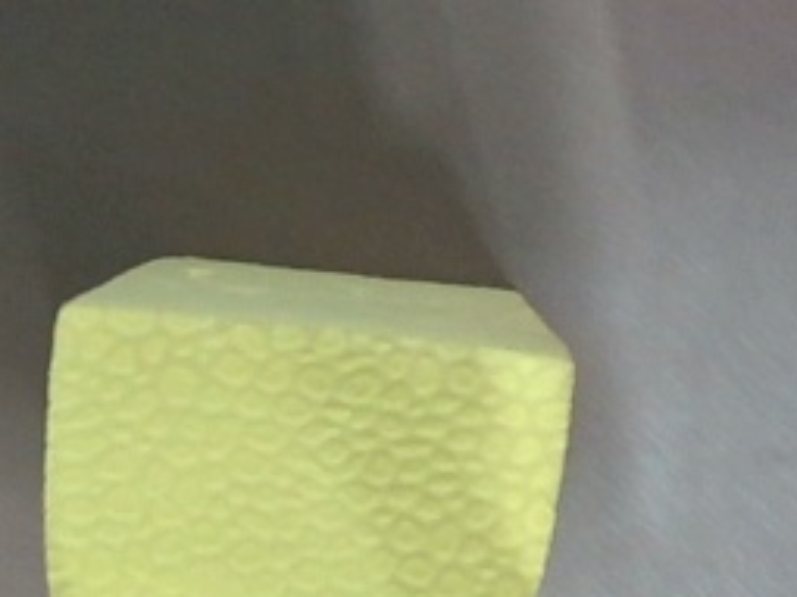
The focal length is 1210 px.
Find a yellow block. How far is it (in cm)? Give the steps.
Location: (307, 461)
Endpoints: (49, 517), (539, 578)
Size in the image = √((539 − 49)² + (578 − 517)²) = 494 px
Real size ≈ 5.4 cm
Distance = focal length × real size ÷ size in the image = 1210 × 5.4 ÷ 494 = 13.2 cm
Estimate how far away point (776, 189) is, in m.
0.19
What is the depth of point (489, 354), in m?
0.13
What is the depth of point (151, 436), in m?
0.13
